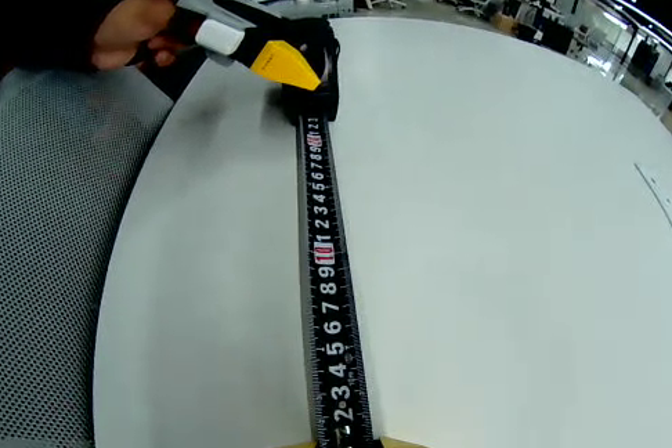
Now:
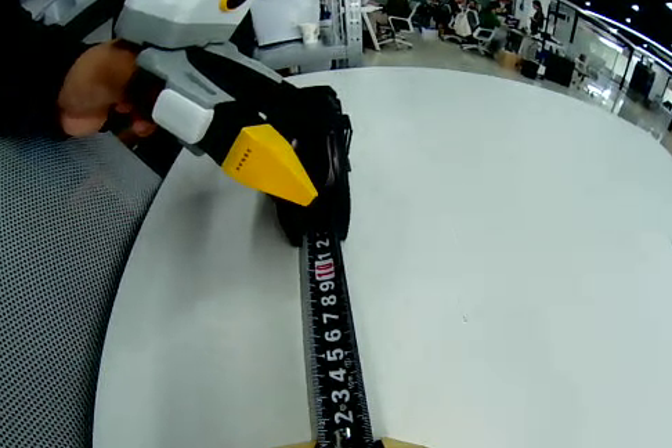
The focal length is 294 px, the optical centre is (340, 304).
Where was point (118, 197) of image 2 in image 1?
[133, 118]
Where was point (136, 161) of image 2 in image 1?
[153, 89]
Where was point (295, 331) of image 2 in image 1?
[290, 183]
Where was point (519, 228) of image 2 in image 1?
[479, 129]
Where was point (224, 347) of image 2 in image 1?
[231, 200]
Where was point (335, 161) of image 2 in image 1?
[329, 67]
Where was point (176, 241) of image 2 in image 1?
[190, 141]
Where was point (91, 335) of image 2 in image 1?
[106, 224]
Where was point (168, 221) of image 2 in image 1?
[181, 131]
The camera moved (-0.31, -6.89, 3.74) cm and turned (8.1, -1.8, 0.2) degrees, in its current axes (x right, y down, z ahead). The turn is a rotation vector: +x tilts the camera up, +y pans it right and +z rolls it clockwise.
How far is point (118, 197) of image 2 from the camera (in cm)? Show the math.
Same point in image 1: (133, 118)
Lens distortion: too large to triangulate
Depth by eye ≈ 21.5 cm
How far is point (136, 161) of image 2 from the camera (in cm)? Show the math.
Same point in image 1: (153, 89)
Lens distortion: too large to triangulate
Depth by eye ≈ 22.6 cm
